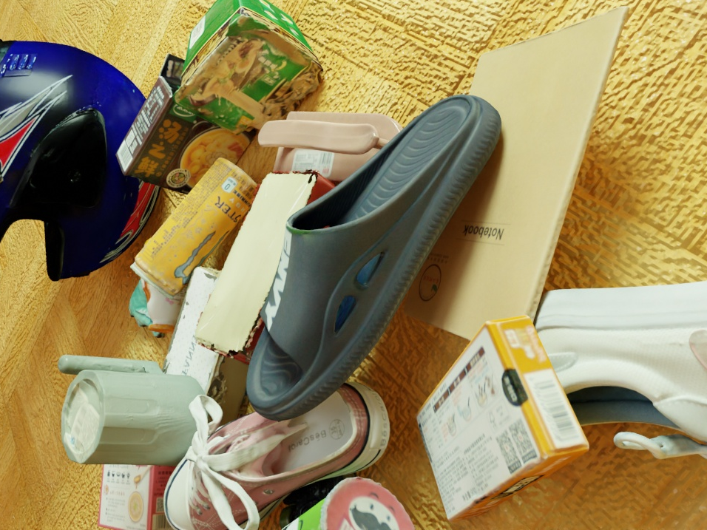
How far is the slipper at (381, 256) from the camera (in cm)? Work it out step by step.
Edges: (453, 95), (259, 415)
Actual size across the line of sight ≈ 26.0 cm
Size in pixels = sqrt((453 - 259)^2 + (415 - 95)^2) = 374 px
Focal length ≈ 680 px
Distance = focal length * actual size / size in pixels = 680 * 26.0 / 374 = 47.3 cm
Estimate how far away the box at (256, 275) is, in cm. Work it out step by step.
Edges: (309, 170), (218, 353)
Actual size across the line of sight ≈ 17.3 cm
Size in pixels = sqrt((309 - 218)^2 + (353 - 170)^2) = 204 px
Distance = focal length * actual size / size in pixels = 680 * 17.3 / 204 = 57.7 cm
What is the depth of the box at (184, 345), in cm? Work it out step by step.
Edges: (193, 272), (237, 418)
Actual size across the line of sight ≈ 14.9 cm
Size in pixels = sqrt((237 - 193)^2 + (418 - 272)^2) = 152 px
Distance = focal length * actual size / size in pixels = 680 * 14.9 / 152 = 66.7 cm
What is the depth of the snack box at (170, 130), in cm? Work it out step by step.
Edges: (182, 59), (123, 172)
Actual size across the line of sight ≈ 13.7 cm
Size in pixels = sqrt((182 - 123)^2 + (172 - 59)^2) = 127 px
Distance = focal length * actual size / size in pixels = 680 * 13.7 / 127 = 73.4 cm
